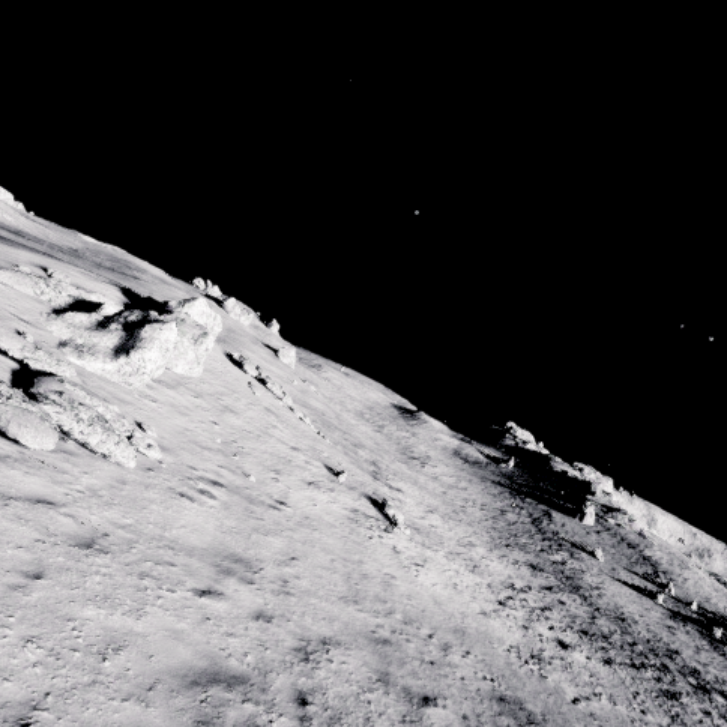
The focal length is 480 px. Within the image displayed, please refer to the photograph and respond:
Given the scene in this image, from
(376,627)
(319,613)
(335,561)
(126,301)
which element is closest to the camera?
(319,613)

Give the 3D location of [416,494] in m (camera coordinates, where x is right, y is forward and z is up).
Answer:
(4.68, 40.24, -11.39)

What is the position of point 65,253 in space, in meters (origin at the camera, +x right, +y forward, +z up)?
(-27.08, 46.91, 9.85)

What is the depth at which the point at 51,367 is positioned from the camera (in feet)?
40.9

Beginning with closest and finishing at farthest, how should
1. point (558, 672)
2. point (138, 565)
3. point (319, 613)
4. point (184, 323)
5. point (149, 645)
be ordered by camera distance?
point (149, 645)
point (138, 565)
point (319, 613)
point (558, 672)
point (184, 323)

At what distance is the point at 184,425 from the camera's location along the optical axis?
16.7m

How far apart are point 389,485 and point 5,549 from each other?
3003cm

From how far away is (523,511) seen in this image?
2490 inches

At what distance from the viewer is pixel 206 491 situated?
1303cm

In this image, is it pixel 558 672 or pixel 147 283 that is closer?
pixel 558 672

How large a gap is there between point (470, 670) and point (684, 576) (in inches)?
2610

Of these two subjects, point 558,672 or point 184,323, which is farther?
point 184,323

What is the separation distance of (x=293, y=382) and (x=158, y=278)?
25211 mm

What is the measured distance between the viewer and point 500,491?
70654 millimetres

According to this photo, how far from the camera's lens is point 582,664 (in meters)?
19.1

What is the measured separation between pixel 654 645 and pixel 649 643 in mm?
516

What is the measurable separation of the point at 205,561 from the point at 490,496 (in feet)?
199

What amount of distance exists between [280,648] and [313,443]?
17.4 m

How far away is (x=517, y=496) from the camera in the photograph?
236ft

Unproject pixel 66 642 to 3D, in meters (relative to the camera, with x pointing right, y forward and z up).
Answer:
(-3.41, 5.66, -3.25)

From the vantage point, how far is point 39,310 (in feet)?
54.0

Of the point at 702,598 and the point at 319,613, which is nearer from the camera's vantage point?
the point at 319,613

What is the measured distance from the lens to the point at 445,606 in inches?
669
